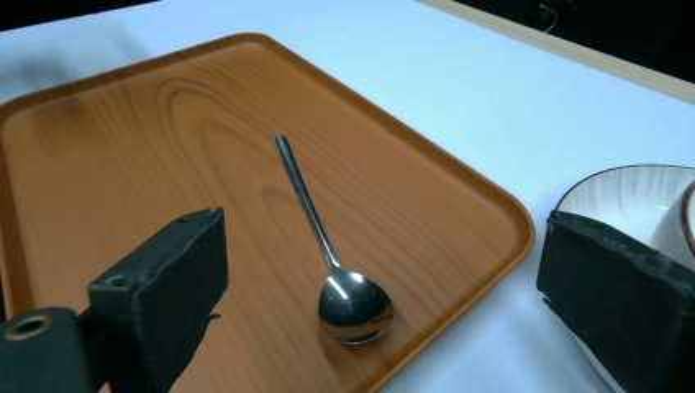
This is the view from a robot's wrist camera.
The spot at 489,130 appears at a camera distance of 30.1 centimetres.
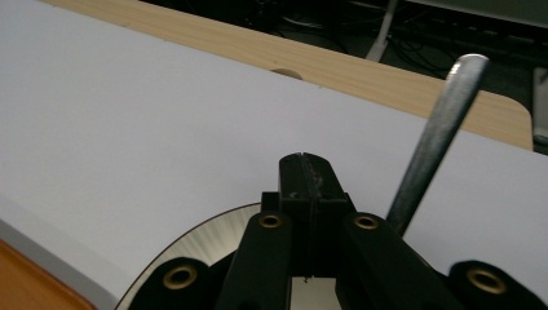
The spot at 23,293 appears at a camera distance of 16.7 centimetres.
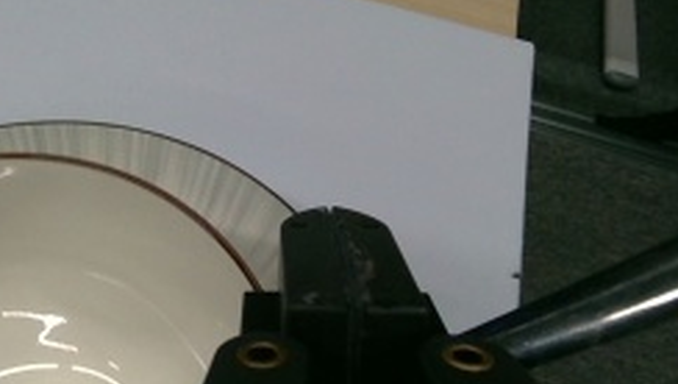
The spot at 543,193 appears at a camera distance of 115.6 centimetres.
